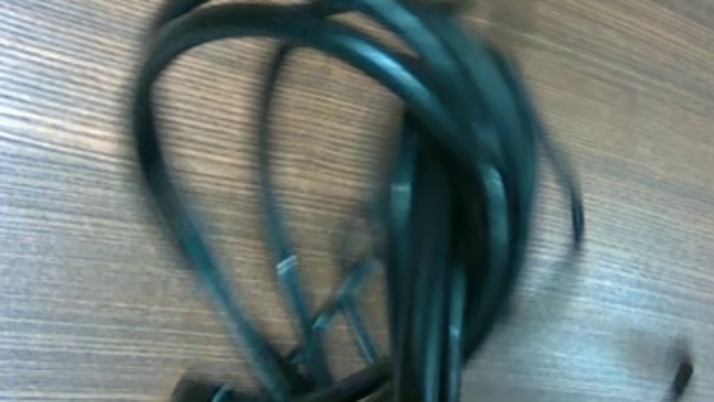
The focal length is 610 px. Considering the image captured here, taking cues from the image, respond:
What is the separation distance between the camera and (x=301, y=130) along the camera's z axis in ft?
0.87

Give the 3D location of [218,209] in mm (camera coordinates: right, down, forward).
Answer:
(-55, 4, 255)

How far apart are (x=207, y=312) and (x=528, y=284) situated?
0.507 feet

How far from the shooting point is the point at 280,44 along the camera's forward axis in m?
0.26

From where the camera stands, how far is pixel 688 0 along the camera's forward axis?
0.34 m

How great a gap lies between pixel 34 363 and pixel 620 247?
278 mm

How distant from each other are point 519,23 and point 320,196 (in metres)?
0.13

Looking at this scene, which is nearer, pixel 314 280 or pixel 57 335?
pixel 57 335

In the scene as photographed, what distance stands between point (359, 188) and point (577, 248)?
12.4 centimetres

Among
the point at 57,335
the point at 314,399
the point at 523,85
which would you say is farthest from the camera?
the point at 523,85

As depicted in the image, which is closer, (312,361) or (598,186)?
(312,361)

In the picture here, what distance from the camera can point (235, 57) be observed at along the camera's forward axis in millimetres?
257

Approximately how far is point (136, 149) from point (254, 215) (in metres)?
0.05

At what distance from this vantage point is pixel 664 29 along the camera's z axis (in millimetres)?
329

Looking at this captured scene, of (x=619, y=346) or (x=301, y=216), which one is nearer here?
(x=301, y=216)

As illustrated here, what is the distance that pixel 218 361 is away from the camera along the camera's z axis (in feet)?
0.83

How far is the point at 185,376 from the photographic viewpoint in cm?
25.0

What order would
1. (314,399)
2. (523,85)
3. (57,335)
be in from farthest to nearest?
(523,85) > (314,399) > (57,335)

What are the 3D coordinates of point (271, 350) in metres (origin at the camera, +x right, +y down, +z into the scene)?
(-0.036, 0.063, 0.260)

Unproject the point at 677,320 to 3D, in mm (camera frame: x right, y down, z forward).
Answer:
(185, 69, 332)

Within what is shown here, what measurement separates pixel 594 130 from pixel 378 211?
0.424 ft

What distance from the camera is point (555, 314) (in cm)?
30.5

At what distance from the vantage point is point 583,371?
12.22 inches
